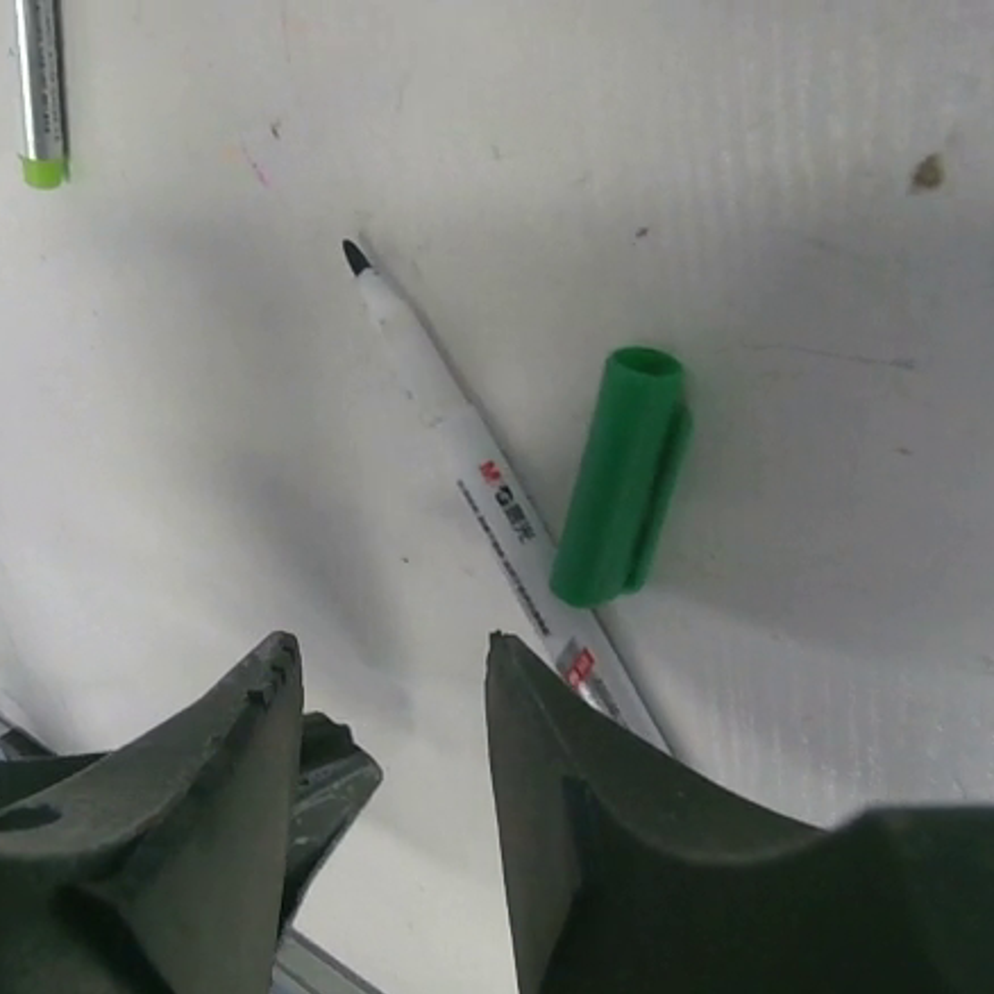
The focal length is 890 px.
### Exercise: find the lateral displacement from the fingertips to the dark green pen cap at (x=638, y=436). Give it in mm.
35 to the right

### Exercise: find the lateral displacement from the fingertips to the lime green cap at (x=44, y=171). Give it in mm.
86 to the left

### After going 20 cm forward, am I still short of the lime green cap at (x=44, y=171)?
No.

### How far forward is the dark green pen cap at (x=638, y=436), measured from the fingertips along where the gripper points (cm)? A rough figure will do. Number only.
1

